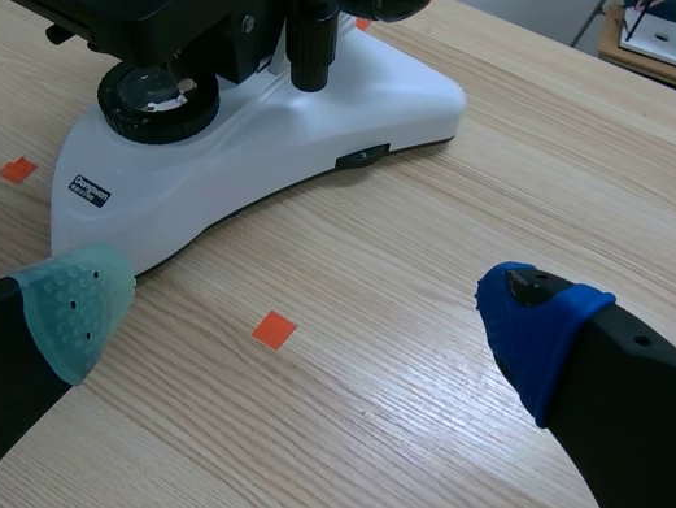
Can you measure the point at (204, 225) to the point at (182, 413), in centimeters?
11.1 cm
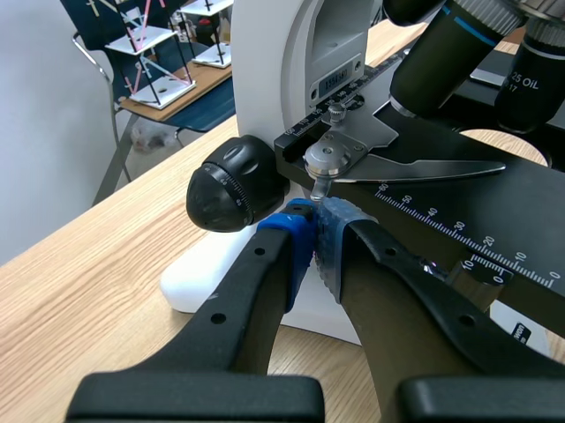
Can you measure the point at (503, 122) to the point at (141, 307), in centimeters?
30.2 cm
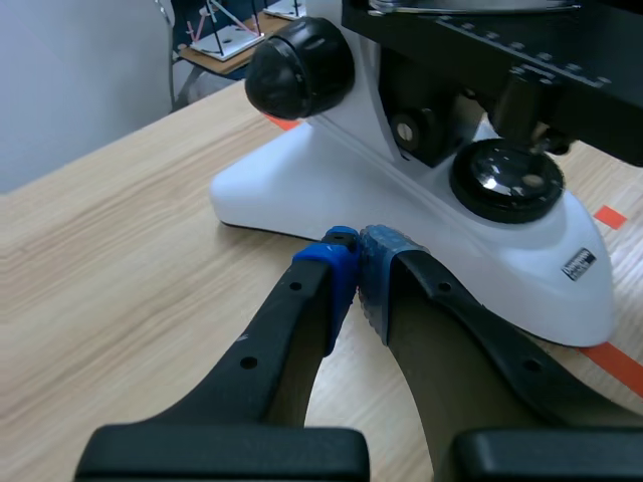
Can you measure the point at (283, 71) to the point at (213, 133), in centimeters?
21.8 cm
